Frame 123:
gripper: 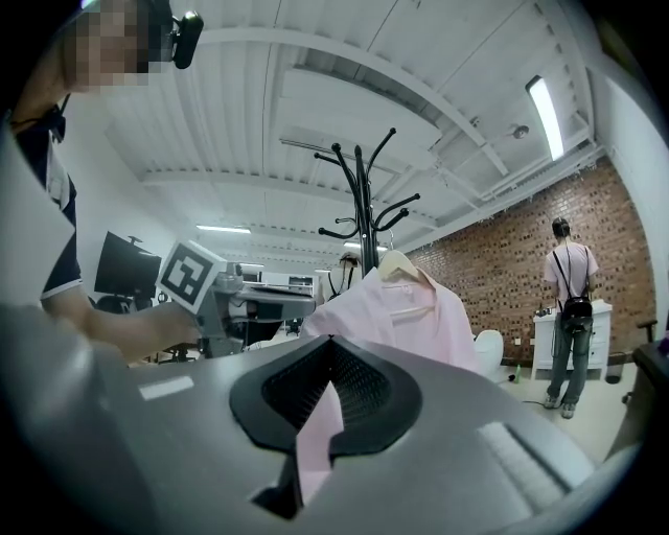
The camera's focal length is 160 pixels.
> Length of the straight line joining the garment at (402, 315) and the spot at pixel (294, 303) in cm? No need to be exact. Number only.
24
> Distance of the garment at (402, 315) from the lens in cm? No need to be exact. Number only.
32
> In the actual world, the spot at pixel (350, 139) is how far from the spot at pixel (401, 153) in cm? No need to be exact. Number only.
54
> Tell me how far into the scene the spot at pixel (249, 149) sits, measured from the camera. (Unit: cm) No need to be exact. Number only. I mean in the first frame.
162
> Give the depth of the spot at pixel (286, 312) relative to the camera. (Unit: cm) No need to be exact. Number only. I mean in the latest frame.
19
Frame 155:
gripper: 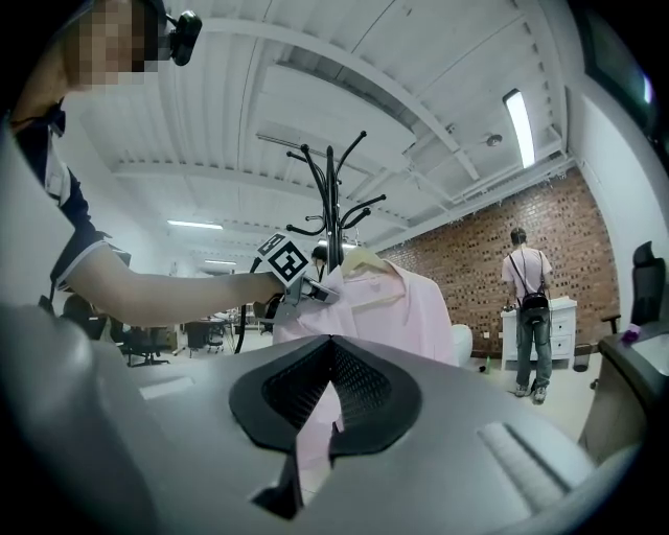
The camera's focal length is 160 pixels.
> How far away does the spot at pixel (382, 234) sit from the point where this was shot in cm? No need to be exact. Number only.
421
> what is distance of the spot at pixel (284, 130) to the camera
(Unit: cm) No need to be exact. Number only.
117
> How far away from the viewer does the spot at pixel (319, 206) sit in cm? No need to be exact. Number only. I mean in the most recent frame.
303
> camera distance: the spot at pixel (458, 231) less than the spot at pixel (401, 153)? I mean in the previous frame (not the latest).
No
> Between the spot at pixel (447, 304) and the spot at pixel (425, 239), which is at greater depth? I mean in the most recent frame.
spot at pixel (425, 239)
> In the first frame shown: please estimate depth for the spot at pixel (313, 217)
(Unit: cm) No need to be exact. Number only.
335
